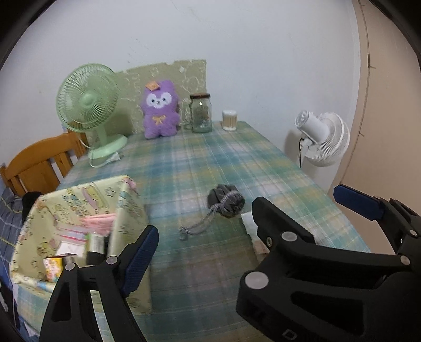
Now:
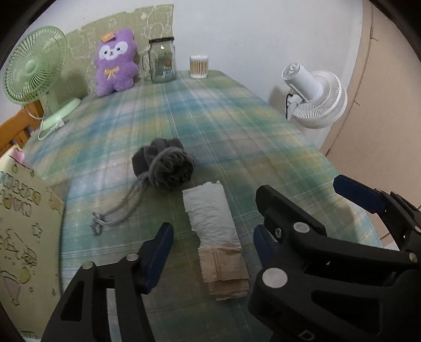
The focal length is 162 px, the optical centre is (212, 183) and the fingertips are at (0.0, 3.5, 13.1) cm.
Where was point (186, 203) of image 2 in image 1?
[244, 220]
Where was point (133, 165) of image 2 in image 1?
[207, 200]
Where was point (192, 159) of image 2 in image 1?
[244, 197]
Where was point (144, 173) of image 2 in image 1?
[216, 204]
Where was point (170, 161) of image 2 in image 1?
[234, 198]
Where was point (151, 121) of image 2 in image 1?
[205, 169]
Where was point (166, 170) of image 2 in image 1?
[232, 203]
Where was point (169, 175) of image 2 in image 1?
[234, 206]
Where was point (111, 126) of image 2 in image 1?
[173, 169]
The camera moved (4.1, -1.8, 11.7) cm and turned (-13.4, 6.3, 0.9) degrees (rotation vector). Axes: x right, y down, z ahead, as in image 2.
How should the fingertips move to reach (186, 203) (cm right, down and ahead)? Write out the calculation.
In image 1: (244, 220)
Lens distortion: too large to triangulate
Estimated depth ≈ 12.5 cm
Right of the camera = (x - centre x) · depth / focal length = (186 - 212) · 12.5 / 162 = -2.0 cm
Down from the camera = (y - centre y) · depth / focal length = (203 - 183) · 12.5 / 162 = 1.5 cm
From the fingertips = (right, down, depth) - fingertips = (-2.0, 1.5, 12.5) - (0.0, 3.5, 13.1) = (-2.0, -2.0, -0.6) cm
Between the fingers? no
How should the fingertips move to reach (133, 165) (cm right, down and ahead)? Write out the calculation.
In image 1: (207, 200)
Lens distortion: too large to triangulate
Estimated depth ≈ 14.4 cm
Right of the camera ≈ -7.6 cm
Down from the camera ≈ -1.8 cm
From the fingertips = (right, down, depth) - fingertips = (-7.6, -1.8, 14.4) - (0.0, 3.5, 13.1) = (-7.6, -5.3, 1.3) cm
Between the fingers? no
